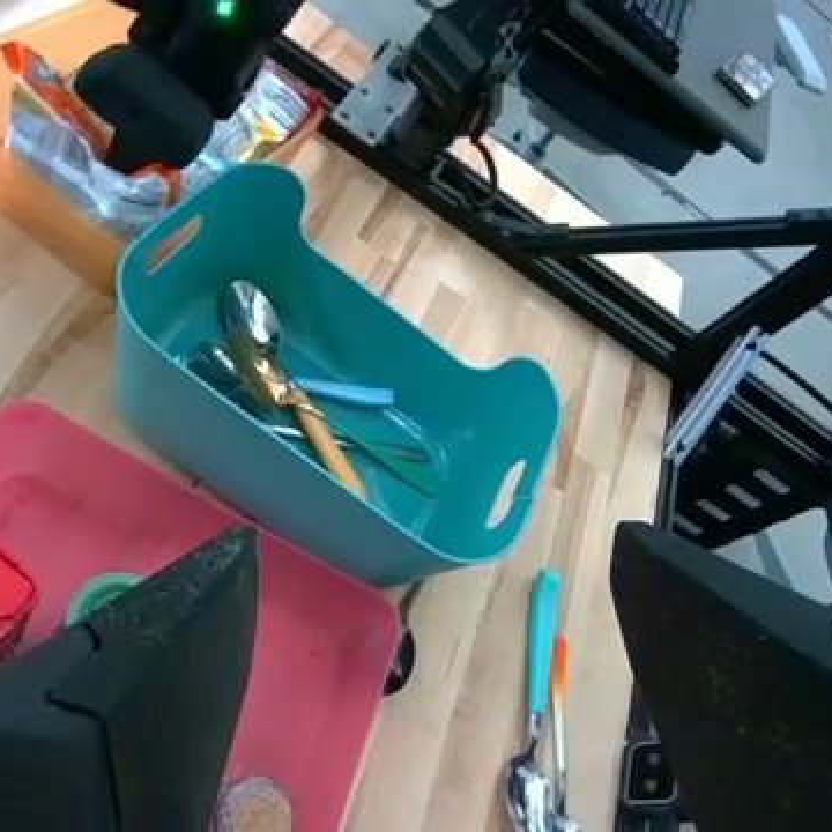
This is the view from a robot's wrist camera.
[INFO] the pink tray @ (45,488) horizontal offset from tool tip: left: 20.6 cm
[INFO] forward gap from the jaw tips along the gripper's axis to the pink tray: 30.7 cm
